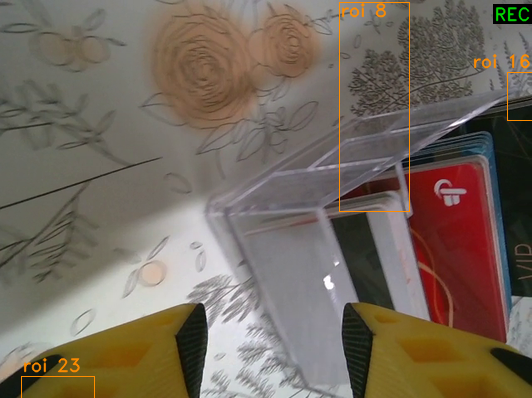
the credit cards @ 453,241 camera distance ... 4.6in
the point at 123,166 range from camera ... 4.2in
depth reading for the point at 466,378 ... 2.2in
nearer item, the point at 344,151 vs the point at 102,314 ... the point at 102,314
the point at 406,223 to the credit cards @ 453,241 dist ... 0.8in
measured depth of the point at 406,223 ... 4.5in
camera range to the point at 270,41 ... 5.3in
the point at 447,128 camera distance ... 4.6in
